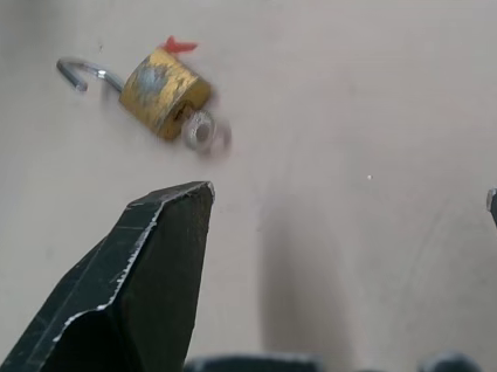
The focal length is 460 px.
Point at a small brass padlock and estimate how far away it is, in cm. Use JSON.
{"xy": [165, 94], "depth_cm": 15.3}
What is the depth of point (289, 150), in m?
0.14
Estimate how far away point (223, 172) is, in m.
0.14
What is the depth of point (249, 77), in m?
0.15
